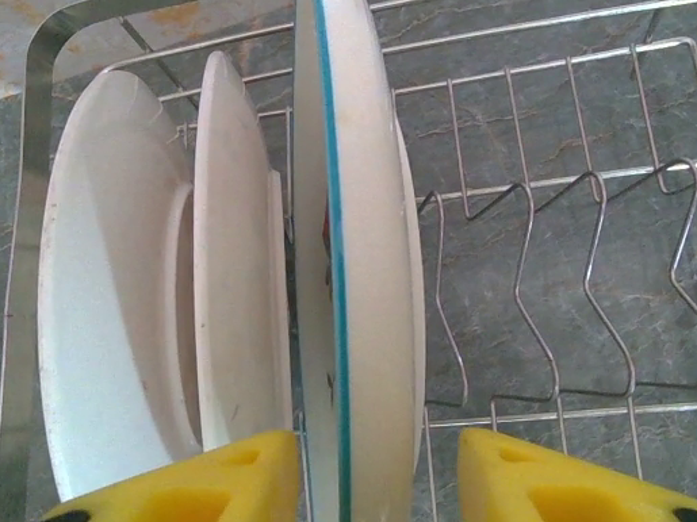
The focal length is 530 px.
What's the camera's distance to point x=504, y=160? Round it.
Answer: 28 cm.
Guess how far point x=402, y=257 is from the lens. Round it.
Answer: 9 cm.
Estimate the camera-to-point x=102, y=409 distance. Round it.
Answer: 13 cm.
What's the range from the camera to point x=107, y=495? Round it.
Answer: 7 cm.
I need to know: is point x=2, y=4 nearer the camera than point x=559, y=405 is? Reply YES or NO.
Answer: NO.
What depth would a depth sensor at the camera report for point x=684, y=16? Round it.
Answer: 27 cm.
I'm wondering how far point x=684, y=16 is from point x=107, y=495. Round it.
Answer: 33 cm.
